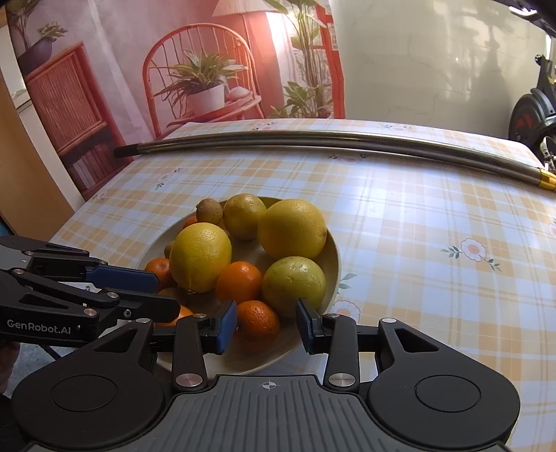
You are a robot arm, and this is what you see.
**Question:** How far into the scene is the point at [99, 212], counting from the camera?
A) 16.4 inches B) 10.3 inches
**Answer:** A

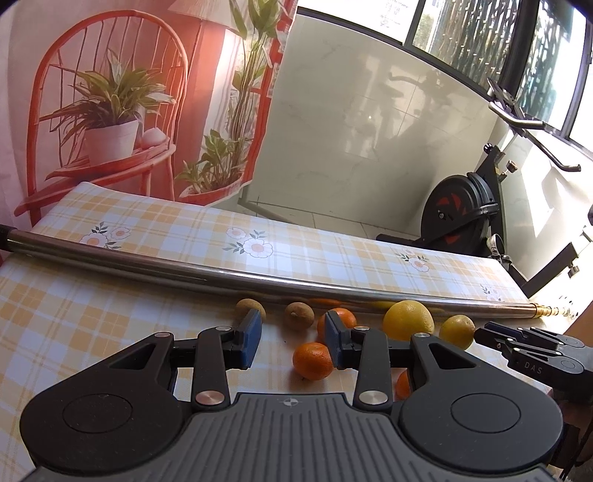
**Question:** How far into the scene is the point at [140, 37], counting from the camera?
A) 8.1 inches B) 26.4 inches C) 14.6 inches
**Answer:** C

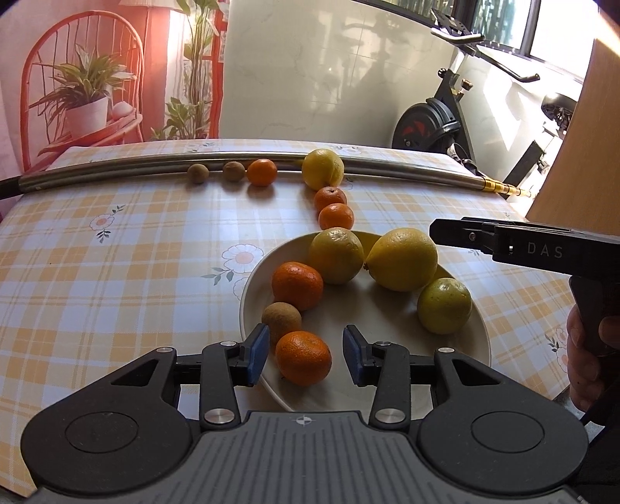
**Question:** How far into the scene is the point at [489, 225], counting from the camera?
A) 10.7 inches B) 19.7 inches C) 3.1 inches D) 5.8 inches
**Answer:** D

